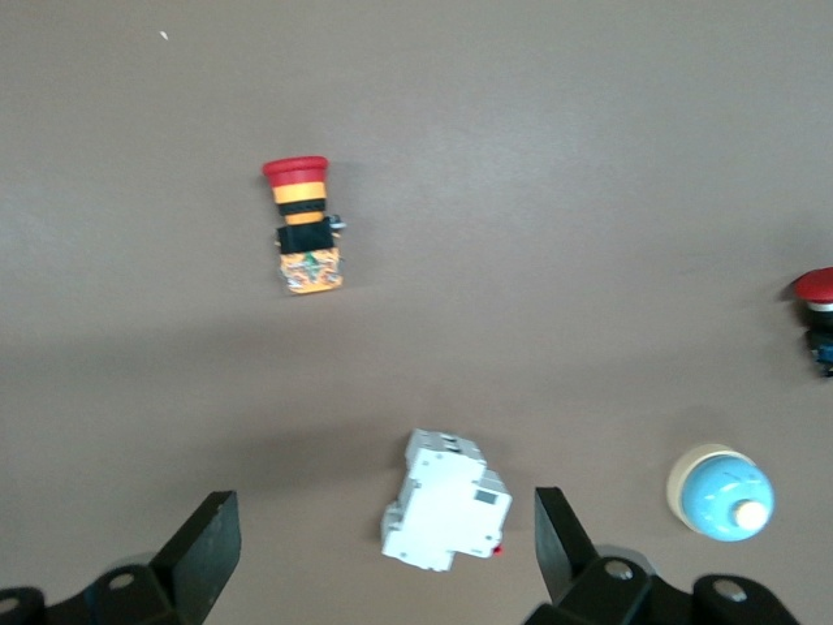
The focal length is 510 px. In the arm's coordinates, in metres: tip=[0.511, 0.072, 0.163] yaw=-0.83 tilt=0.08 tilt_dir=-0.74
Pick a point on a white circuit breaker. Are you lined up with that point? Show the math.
White circuit breaker: at (443, 503)
Going straight down, the gripper lands at: (379, 377)
Offset right in the image ≈ 0.037 m
Offset up in the image ≈ -0.072 m
Image right, in the arm's axes = (cos(yaw), sin(yaw)) = (cos(-0.83), sin(-0.83)) = (0.675, -0.738)
Image up, in the arm's axes = (-sin(yaw), cos(yaw)) = (0.738, 0.675)
Move = offset right × image right + offset up × image up = 0.037 × (0.675, -0.738) + (-0.072) × (0.738, 0.675) = (-0.028, -0.076) m
New position = tip + move = (0.511, 0.072) + (-0.028, -0.076) = (0.483, -0.004) m
Length of the move = √((-0.028)² + (-0.076)²) = 0.081 m
Lined up (within 0.02 m)? 0.081 ≥ 0.02, so no
